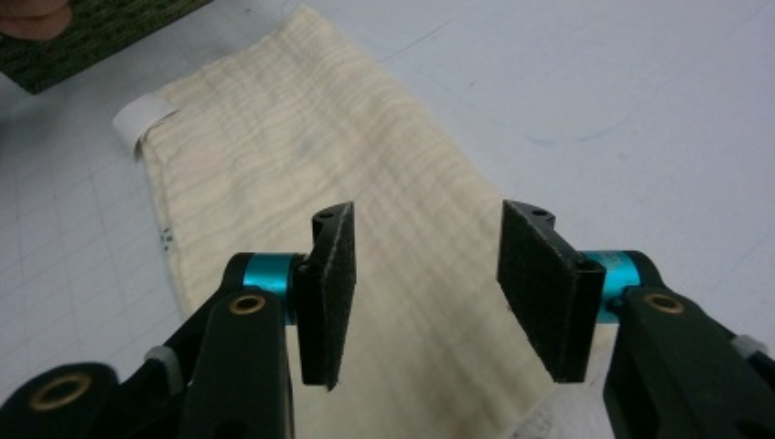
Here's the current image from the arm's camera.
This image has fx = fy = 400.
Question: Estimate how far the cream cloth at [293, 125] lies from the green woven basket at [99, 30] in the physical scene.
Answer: 22.9 cm

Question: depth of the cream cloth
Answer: 23.8 cm

